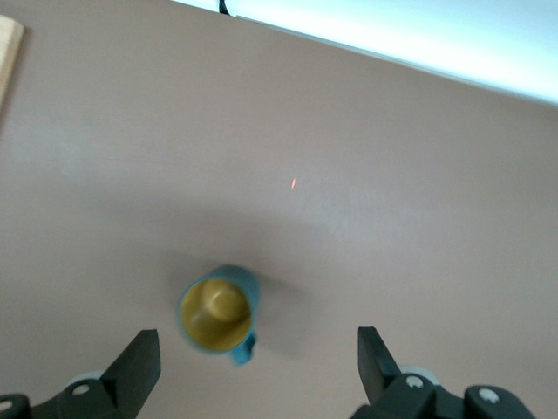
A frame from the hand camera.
### tcp to the cup at 219,309 along the approach axis, how far
(Unit: m) A rough figure will do.
0.27

### What's the left-right separation from the fingertips to the cup at 219,309? (Unit: m) A rough figure will do.
left: 0.07

